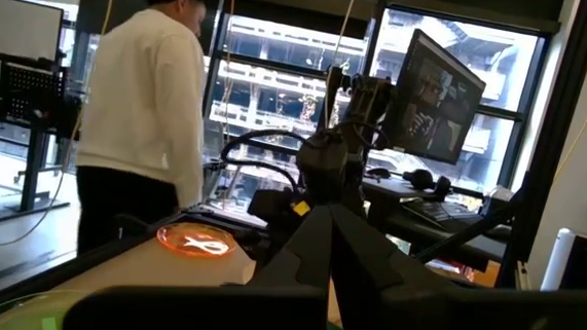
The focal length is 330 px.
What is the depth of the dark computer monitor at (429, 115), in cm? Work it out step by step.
True size ≈ 34.9 cm
Endpoints: (416, 155), (451, 54)
Size in pixels = √((451 − 416)² + (155 − 54)²) = 107 px
Depth = focal length × true size / size in pixels = 330 × 34.9 / 107 = 107.6 cm
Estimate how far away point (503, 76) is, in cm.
315.3
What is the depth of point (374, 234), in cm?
8.1
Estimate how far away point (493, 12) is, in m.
3.023
